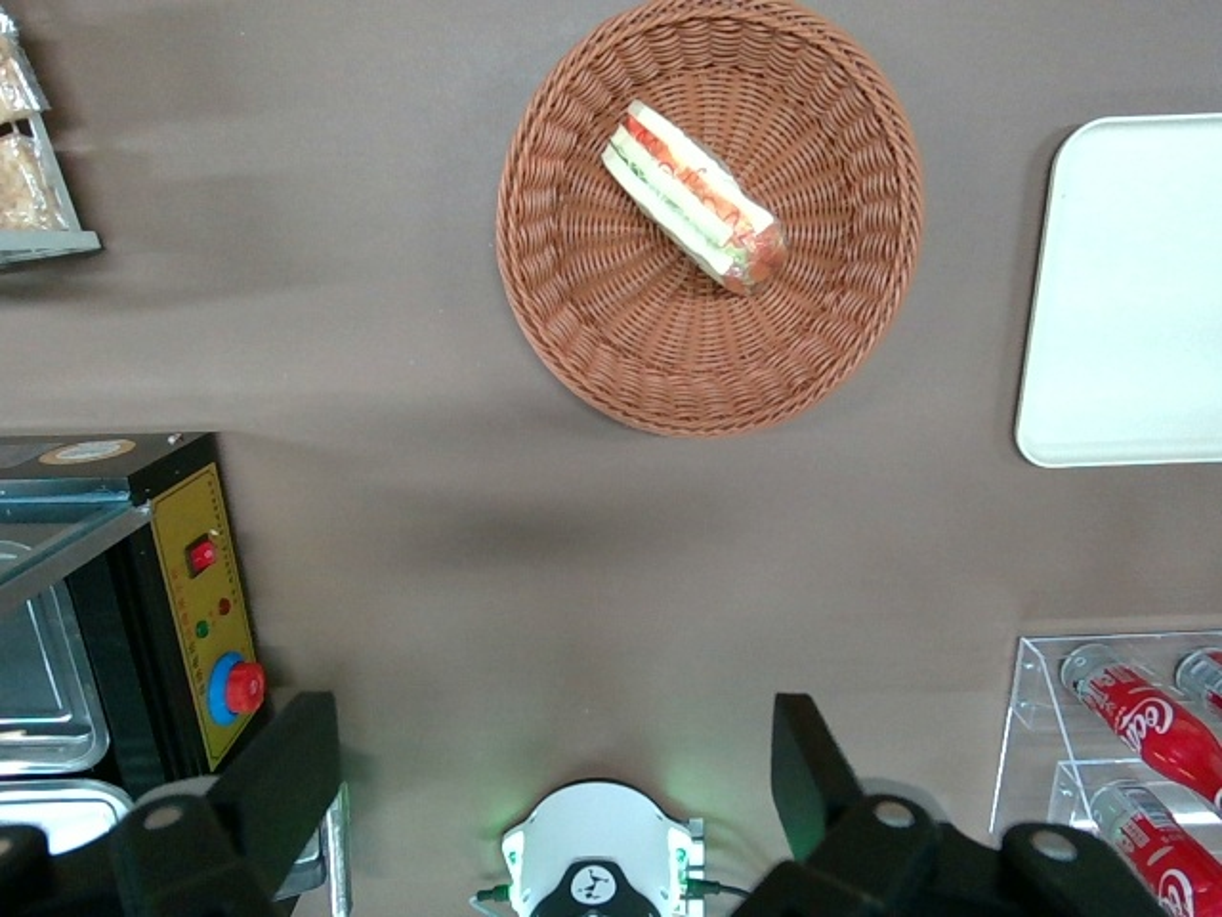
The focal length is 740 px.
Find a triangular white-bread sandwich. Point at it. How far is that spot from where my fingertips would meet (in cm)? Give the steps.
Where the fingertips would meet: pixel (561, 705), depth ≈ 16.3 cm
Triangular white-bread sandwich: pixel (676, 182), depth ≈ 47.0 cm
Forward = object depth − fingertip depth = 47.0 − 16.3 = 30.7 cm
Right of the fingertips ≈ 5.1 cm
Down from the fingertips ≈ -23.4 cm
Straight-line distance = √(forward² + right² + down²) = √(30.7² + 5.1² + (-23.4)²) = 38.9 cm
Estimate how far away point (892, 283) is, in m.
0.527
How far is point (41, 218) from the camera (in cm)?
54.5
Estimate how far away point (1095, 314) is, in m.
0.583
